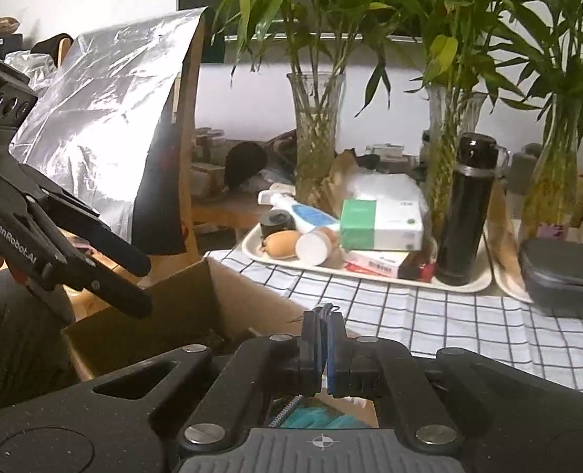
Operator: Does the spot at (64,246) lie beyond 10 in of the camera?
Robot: no
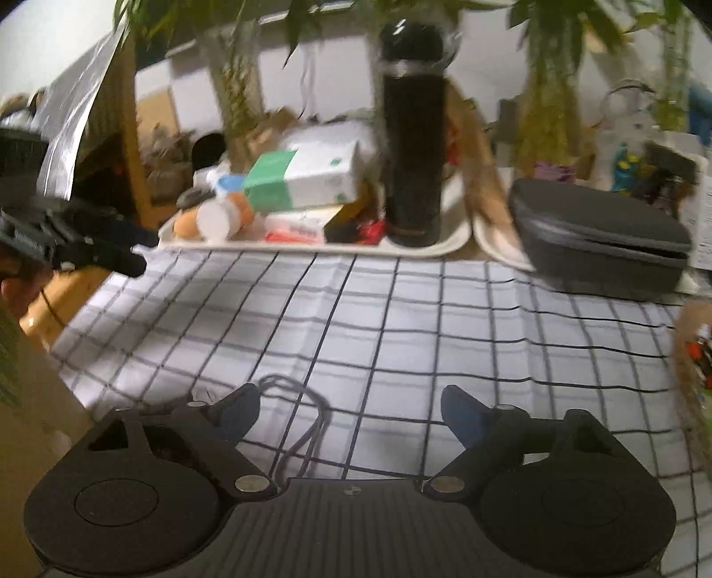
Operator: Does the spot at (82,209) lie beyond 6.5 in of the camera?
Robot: yes
